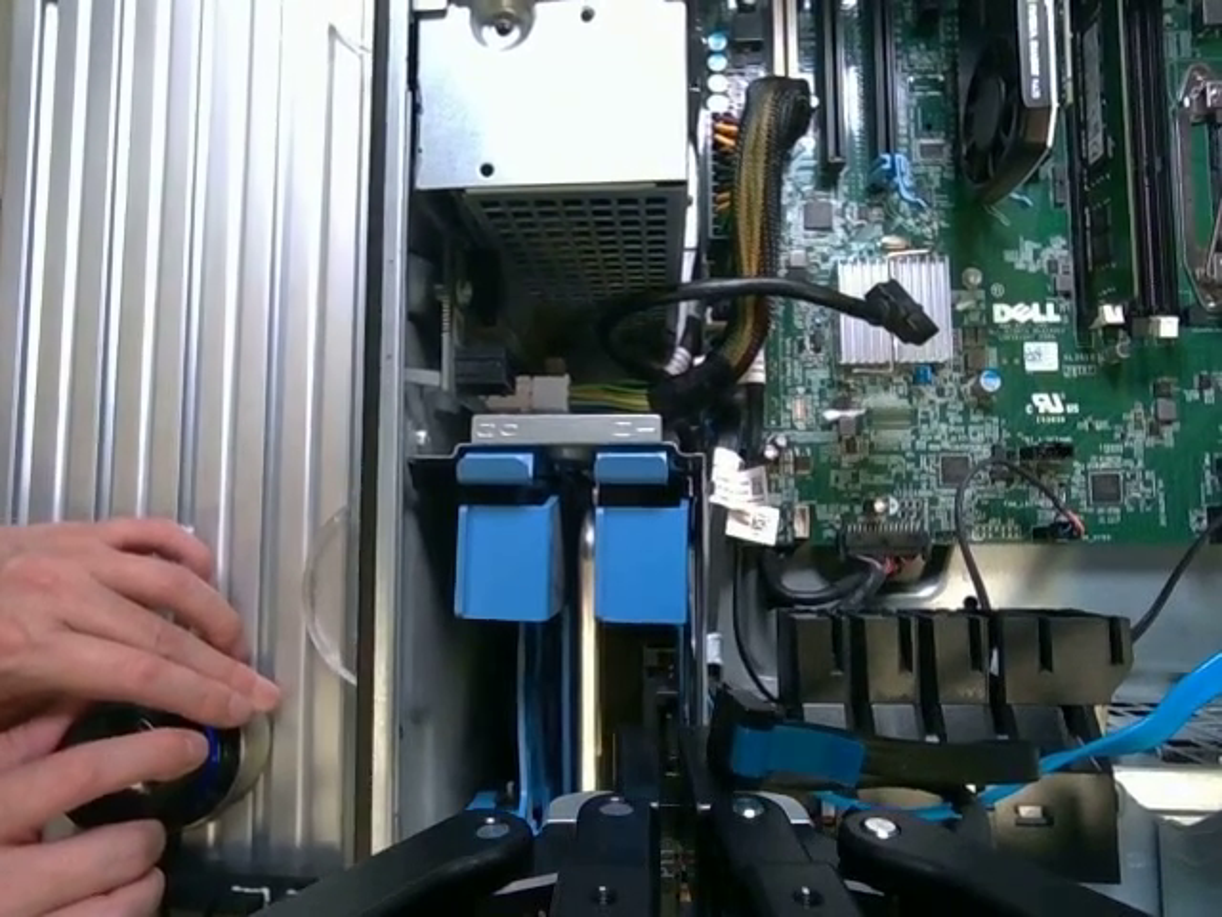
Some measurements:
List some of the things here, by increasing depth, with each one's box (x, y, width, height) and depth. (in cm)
silver heat sink: [416, 0, 273, 306]; 17.2 cm
blue drive bracket: [594, 451, 97, 176]; 17.3 cm
blue drive bracket: [454, 451, 109, 172]; 17.4 cm
blue cable: [817, 653, 405, 168]; 18.5 cm
black power cable: [596, 277, 342, 103]; 24.4 cm
black cooling fan: [960, 13, 96, 190]; 25.4 cm
green motherboard: [766, 0, 456, 544]; 30.1 cm
silver heat sink: [838, 256, 115, 111]; 30.3 cm
black power cable: [758, 550, 113, 58]; 30.6 cm

